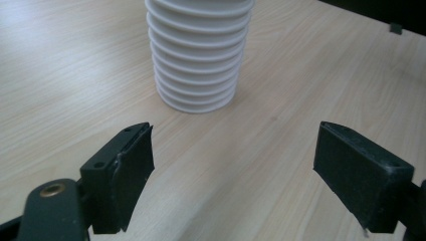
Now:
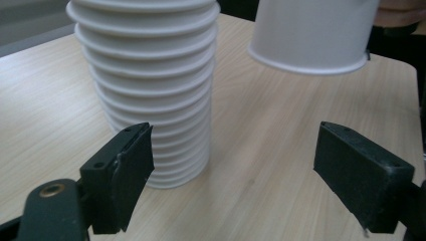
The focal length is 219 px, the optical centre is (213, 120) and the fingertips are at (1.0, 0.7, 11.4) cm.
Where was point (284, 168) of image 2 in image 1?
[306, 112]
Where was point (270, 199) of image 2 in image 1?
[291, 134]
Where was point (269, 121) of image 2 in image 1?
[294, 72]
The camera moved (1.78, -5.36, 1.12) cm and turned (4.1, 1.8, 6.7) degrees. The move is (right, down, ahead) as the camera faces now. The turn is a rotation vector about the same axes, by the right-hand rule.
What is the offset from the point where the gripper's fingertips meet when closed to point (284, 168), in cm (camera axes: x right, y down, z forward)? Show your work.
Same point in image 1: (306, 112)
Lens distortion: small
With the camera's turn undone = (306, 112) rotated by (-4.1, -1.8, -6.7) degrees = (297, 117)
Shift in y = 117 - 168 = -51 px
Pixels from centre = 117 - 120 = -3 px
Depth = (focal length * move down - pixels from centre * move ahead) / shift = (219 * (-5.36) - (-3) * 1.12) / (-51) = (-1173.84 - (-3.36)) / (-51) = -1170.48 / (-51) = 23.0 cm
Right of the camera = (x - centre x) * depth / focal length = (284 - 213) * 23.0 / 219 = 7.5 cm
Down from the camera = (y - centre y) * depth / focal length = (168 - 120) * 23.0 / 219 = 5.0 cm
Offset = (right, down, depth) - fingertips = (7.5, 5.0, 23.0) - (1.0, 0.7, 11.4) = (6.5, 4.3, 11.6) cm
Between the fingers? no
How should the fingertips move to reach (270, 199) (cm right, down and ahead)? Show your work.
Same point in image 1: (291, 134)
Lens distortion: small
With the camera's turn undone = (291, 134) rotated by (-4.1, -1.8, -6.7) degrees = (286, 141)
Shift in y = 141 - 199 = -58 px
Pixels from centre = 141 - 120 = 21 px
Depth = (focal length * move down - pixels from centre * move ahead) / shift = (219 * (-5.36) - 21 * 1.12) / (-58) = (-1173.84 - 23.52) / (-58) = -1197.36 / (-58) = 20.6 cm
Right of the camera = (x - centre x) * depth / focal length = (270 - 213) * 20.6 / 219 = 5.4 cm
Down from the camera = (y - centre y) * depth / focal length = (199 - 120) * 20.6 / 219 = 7.4 cm
Offset = (right, down, depth) - fingertips = (5.4, 7.4, 20.6) - (1.0, 0.7, 11.4) = (4.4, 6.7, 9.2) cm
Between the fingers? no
